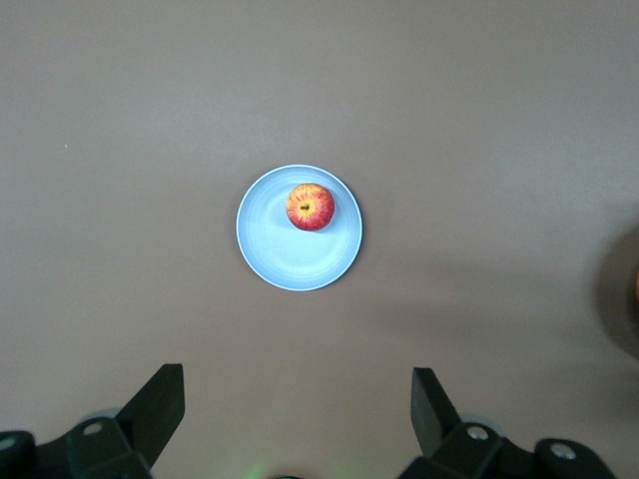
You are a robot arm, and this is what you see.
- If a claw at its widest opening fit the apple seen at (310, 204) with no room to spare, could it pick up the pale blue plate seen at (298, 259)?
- No
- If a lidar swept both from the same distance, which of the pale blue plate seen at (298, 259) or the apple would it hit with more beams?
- The pale blue plate
